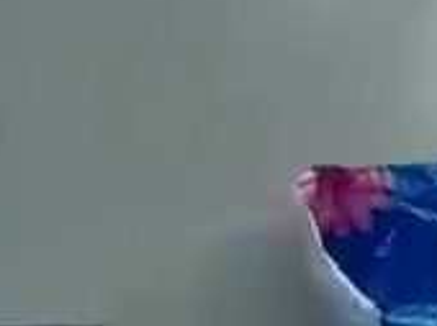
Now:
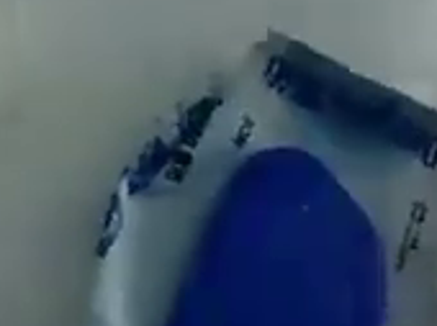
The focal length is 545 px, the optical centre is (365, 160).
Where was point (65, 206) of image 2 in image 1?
out of view
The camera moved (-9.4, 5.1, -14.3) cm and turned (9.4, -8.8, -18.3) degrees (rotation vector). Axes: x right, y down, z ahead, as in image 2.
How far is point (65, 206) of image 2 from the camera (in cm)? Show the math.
Match in image 1: out of view, so can't triangulate
Depth by eye ~ 16.4 cm
